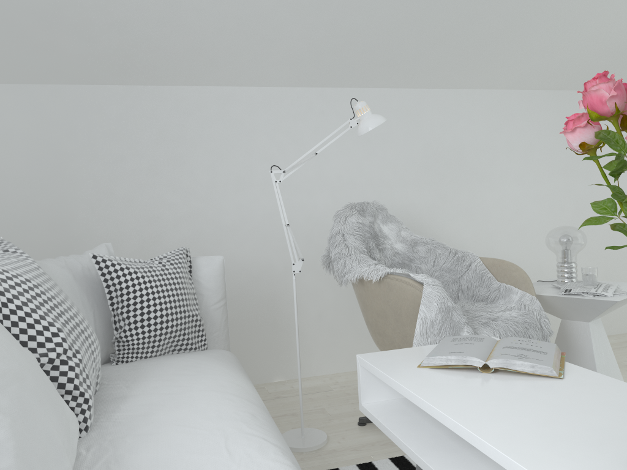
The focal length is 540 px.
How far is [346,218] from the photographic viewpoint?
2.48 metres

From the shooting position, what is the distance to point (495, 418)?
1.03 meters

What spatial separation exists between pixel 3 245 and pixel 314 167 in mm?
1785

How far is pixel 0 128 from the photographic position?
2.61 m

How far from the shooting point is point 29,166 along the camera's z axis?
265 cm

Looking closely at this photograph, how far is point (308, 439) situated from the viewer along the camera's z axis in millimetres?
2179

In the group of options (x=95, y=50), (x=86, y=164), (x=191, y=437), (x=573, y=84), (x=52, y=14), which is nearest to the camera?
(x=191, y=437)

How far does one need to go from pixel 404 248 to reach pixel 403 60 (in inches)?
43.3

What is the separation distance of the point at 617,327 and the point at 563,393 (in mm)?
2933

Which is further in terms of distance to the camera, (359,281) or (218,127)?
(218,127)

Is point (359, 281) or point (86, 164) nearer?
point (359, 281)

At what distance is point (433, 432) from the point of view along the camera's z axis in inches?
51.7

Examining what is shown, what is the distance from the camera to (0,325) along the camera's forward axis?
41.0 inches

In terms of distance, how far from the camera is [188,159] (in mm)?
2856

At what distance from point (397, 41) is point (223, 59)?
912mm

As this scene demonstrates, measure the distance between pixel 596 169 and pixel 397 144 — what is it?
1.43m

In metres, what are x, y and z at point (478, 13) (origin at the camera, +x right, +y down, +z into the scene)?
(0.85, -1.14, 2.79)

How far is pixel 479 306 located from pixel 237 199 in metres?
1.38

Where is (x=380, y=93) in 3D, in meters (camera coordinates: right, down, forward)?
(0.39, -0.82, 3.14)

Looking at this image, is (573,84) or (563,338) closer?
(563,338)

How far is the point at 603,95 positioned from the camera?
766 mm

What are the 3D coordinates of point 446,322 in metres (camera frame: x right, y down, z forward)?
(0.46, 0.30, 1.86)

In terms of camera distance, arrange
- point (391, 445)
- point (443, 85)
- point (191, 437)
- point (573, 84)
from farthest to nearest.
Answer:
point (573, 84)
point (443, 85)
point (391, 445)
point (191, 437)
